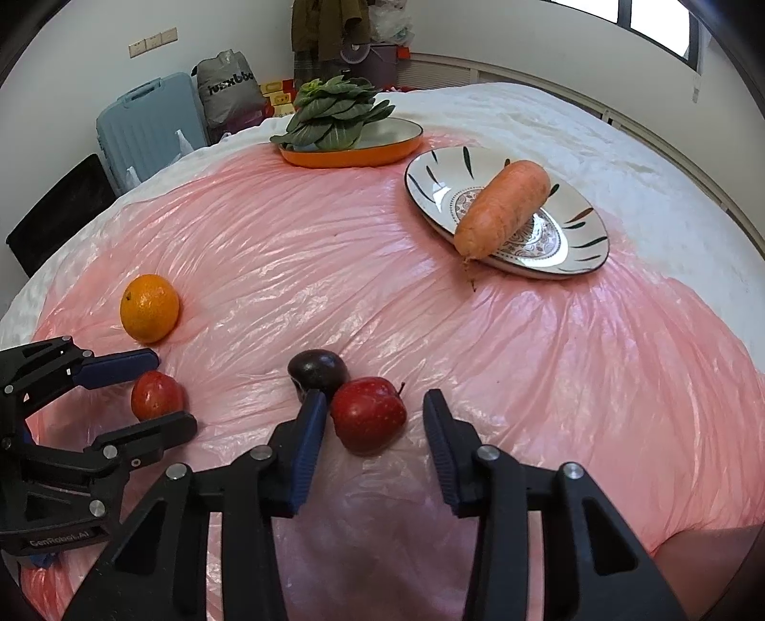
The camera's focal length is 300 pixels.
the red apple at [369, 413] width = 2.9 centimetres.
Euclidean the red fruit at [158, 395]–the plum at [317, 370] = 8.4 centimetres.
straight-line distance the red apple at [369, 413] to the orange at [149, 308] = 14.3 centimetres.
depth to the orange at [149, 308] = 13.9 centimetres.
